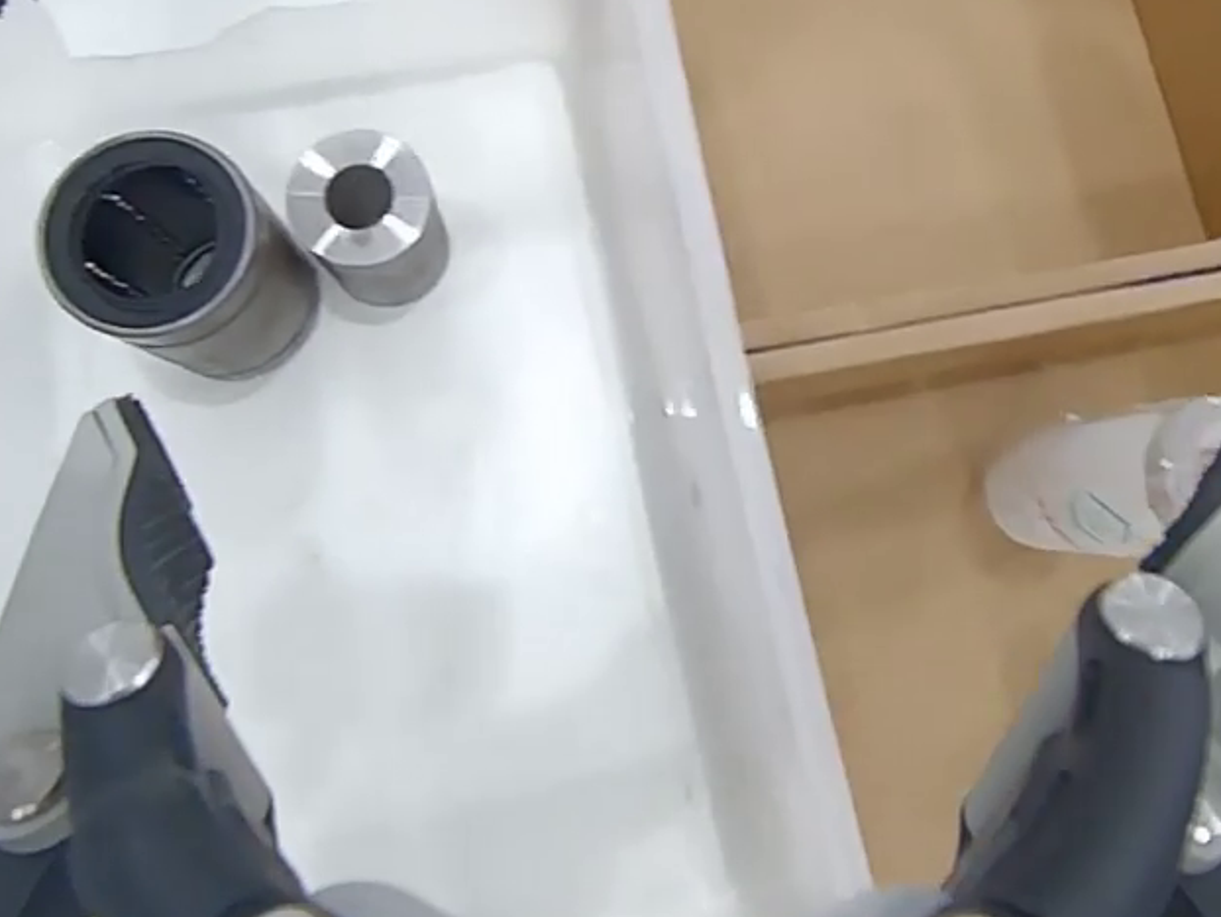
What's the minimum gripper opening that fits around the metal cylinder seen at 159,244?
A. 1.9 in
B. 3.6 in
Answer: A
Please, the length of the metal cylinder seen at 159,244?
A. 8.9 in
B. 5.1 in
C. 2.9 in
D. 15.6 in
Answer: C
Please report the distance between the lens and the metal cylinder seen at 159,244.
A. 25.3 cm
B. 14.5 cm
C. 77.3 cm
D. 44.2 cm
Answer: A
